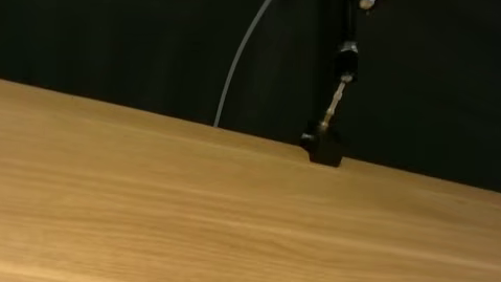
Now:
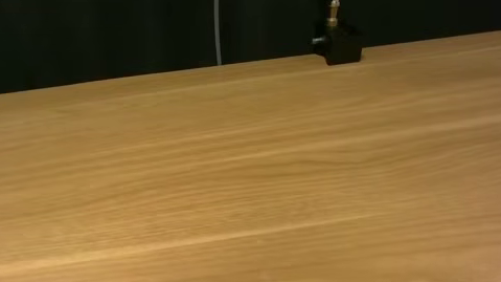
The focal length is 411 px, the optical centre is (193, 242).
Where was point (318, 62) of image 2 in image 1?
[302, 155]
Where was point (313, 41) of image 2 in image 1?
[302, 136]
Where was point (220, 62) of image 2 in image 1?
[216, 124]
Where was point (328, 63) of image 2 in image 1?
[311, 160]
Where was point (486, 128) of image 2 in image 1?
[430, 263]
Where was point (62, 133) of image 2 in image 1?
[48, 139]
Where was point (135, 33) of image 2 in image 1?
[148, 71]
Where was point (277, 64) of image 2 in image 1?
[267, 145]
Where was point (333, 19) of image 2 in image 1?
[324, 123]
